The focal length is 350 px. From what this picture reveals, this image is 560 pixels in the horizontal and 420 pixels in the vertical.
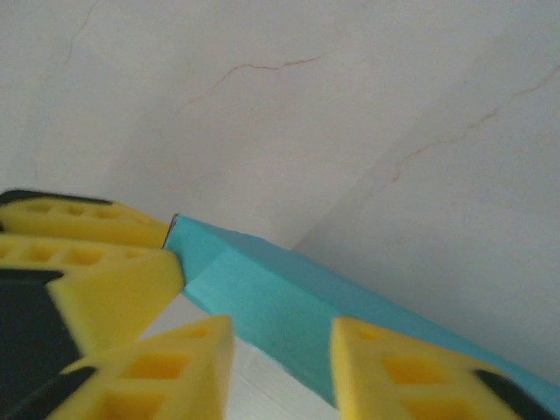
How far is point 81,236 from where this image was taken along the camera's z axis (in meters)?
0.127

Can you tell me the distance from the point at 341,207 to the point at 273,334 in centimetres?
14.0

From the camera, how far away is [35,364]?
0.311 feet

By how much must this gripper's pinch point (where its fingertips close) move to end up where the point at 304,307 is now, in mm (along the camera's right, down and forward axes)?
(6, -5, 6)

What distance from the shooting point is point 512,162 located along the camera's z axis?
194mm

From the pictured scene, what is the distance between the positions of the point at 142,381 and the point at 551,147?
226 millimetres

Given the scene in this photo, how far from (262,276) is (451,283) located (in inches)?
5.54

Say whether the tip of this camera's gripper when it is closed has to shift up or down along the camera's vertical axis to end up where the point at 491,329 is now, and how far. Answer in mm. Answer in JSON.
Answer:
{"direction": "down", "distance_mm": 32}

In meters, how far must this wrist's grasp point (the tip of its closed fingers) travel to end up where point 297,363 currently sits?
0.012

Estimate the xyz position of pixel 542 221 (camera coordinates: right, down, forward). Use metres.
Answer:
(0.143, 0.006, 0.185)

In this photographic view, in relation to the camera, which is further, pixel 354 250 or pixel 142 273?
pixel 354 250

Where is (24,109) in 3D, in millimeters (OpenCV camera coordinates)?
(-294, -116, 393)

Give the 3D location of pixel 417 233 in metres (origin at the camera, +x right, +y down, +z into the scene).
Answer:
(0.085, 0.014, 0.209)

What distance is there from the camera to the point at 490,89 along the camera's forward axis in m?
0.204

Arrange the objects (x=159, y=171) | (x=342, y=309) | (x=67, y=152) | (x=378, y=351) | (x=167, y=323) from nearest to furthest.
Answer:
1. (x=378, y=351)
2. (x=342, y=309)
3. (x=167, y=323)
4. (x=159, y=171)
5. (x=67, y=152)

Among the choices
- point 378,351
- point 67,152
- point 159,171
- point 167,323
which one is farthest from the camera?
point 67,152

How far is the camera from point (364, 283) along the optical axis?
0.711 feet

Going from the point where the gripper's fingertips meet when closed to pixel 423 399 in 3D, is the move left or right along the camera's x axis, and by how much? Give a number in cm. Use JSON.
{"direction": "right", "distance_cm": 2.3}

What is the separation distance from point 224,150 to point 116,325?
19.1cm

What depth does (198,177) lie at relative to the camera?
11.02 inches

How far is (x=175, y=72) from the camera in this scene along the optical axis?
30.7 cm

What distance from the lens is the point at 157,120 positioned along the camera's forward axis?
12.10 inches

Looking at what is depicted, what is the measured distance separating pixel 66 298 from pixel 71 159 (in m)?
0.308

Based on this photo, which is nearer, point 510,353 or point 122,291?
point 122,291

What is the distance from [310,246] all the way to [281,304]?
0.437 ft

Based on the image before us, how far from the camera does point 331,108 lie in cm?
24.2

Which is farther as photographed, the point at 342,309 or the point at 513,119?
the point at 513,119
